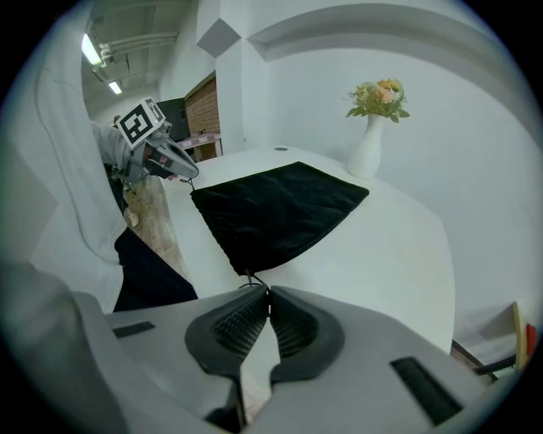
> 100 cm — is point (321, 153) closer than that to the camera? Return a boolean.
True
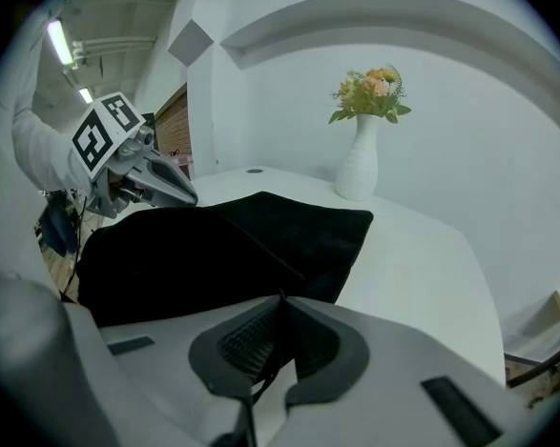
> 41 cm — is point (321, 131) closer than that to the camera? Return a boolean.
False
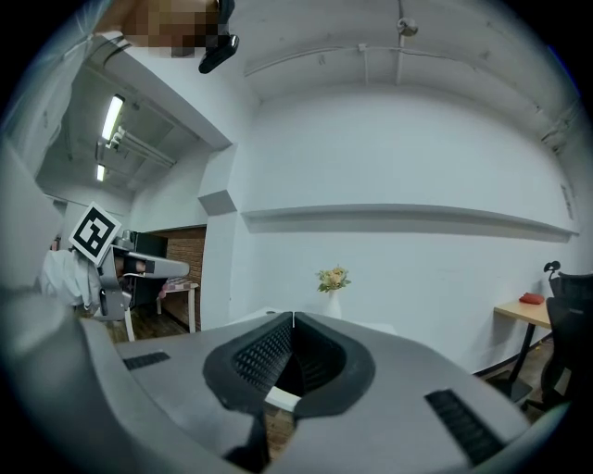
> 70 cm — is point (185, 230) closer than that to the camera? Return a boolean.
False
